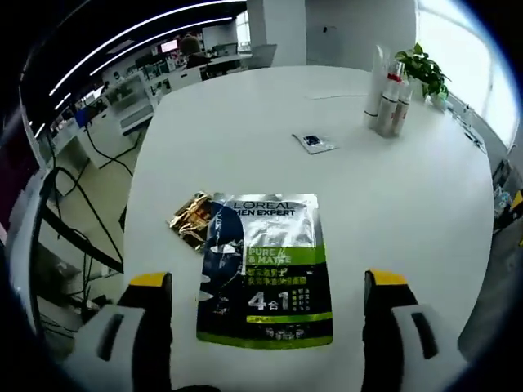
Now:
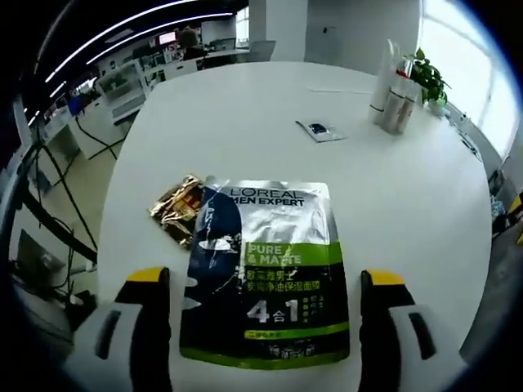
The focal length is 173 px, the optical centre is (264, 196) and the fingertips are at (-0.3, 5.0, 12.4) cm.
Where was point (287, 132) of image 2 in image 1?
[283, 146]
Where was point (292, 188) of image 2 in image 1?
[285, 199]
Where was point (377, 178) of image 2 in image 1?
[368, 184]
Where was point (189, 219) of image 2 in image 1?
[202, 229]
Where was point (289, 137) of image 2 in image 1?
[285, 150]
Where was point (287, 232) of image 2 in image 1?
[279, 237]
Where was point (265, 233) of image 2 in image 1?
[262, 239]
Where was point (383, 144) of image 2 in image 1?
[377, 148]
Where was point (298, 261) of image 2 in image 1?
[288, 261]
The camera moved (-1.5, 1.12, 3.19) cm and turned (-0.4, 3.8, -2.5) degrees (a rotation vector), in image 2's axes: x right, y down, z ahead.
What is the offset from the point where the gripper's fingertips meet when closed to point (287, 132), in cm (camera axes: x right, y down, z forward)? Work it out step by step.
Match in image 1: (283, 146)
Lens distortion: too large to triangulate
Depth by eye ~ 23.3 cm
Right of the camera ~ 3.2 cm
Down from the camera ~ -9.1 cm
Offset = (right, down, depth) - fingertips = (3.2, -9.1, 23.3) - (-0.3, 5.0, 12.4) = (3.5, -14.1, 10.9) cm
Between the fingers? no
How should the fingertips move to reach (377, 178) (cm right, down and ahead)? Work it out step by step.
Match in image 1: (368, 184)
Lens distortion: too large to triangulate
Depth by eye ~ 18.0 cm
Right of the camera ~ 14.1 cm
Down from the camera ~ -2.2 cm
Offset = (right, down, depth) - fingertips = (14.1, -2.2, 18.0) - (-0.3, 5.0, 12.4) = (14.4, -7.2, 5.6) cm
Between the fingers? no
